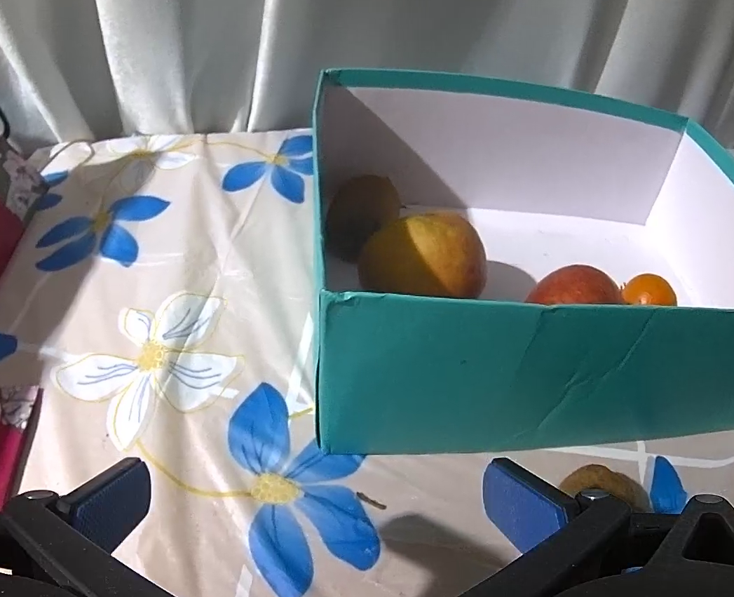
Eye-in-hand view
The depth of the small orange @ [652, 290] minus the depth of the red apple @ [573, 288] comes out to 1.6in.
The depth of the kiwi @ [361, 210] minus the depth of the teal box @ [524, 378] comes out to 5.1in.
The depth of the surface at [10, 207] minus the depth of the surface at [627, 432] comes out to 3.1in.
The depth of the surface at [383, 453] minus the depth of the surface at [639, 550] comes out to 6.6in.
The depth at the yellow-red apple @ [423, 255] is 10.3in.
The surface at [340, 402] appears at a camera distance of 8.3in.
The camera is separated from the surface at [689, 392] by 8.8in.
